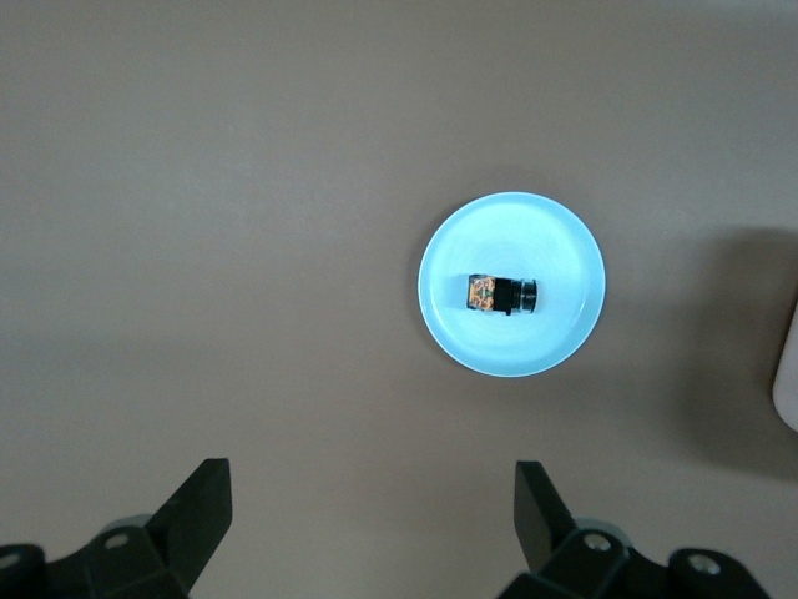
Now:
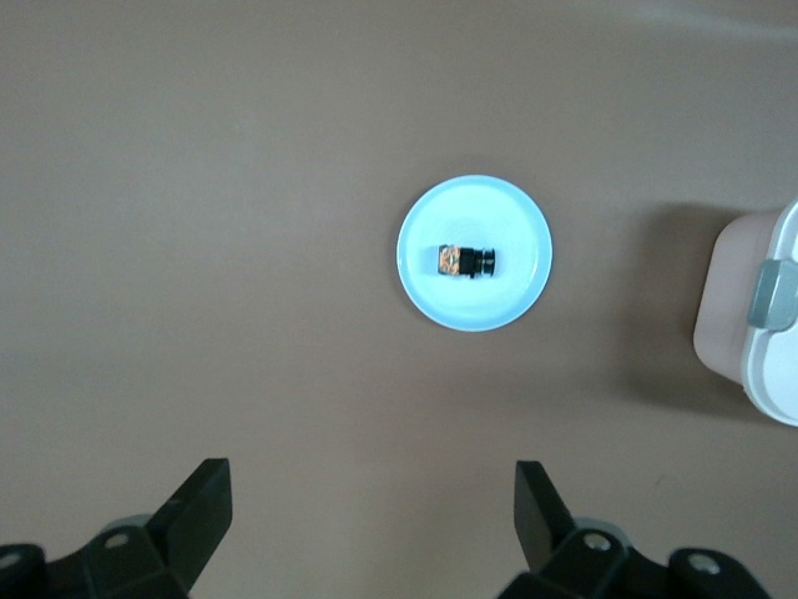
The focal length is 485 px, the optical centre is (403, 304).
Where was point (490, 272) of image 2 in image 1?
[530, 308]
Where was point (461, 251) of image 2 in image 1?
[496, 283]
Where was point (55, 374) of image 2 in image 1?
[19, 412]
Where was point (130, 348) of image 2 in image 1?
[105, 384]
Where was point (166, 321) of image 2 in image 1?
[147, 354]
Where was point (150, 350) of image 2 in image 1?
[128, 386]
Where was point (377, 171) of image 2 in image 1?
[396, 184]
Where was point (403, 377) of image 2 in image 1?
[422, 426]
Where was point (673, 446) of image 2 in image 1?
[742, 516]
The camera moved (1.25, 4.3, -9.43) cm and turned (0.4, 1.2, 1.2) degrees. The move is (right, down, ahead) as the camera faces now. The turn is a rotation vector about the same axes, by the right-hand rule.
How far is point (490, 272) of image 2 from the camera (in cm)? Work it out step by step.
Same point in image 1: (530, 308)
Lens distortion: small
With the camera's turn undone = (530, 308) rotated by (-0.4, -1.2, -1.2) degrees = (519, 309)
Parallax in y = 309 - 272 = 37 px
Pixels from centre = 309 - 304 = 5 px
Depth = (focal length × move down - pixels from centre × move ahead) / parallax = (485 × 4.3 - 5 × (-9.43)) / 37 = (2085.5 - (-47.15)) / 37 = 2132.65 / 37 = 57.6 cm
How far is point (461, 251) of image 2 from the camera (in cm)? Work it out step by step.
Same point in image 1: (496, 283)
Lens distortion: small
With the camera's turn undone = (496, 283) rotated by (-0.4, -1.2, -1.2) degrees = (485, 285)
Parallax in y = 285 - 251 = 34 px
Pixels from centre = 285 - 304 = -19 px
Depth = (focal length × move down - pixels from centre × move ahead) / parallax = (485 × 4.3 - (-19) × (-9.43)) / 34 = (2085.5 - 179.17) / 34 = 1906.33 / 34 = 56.1 cm
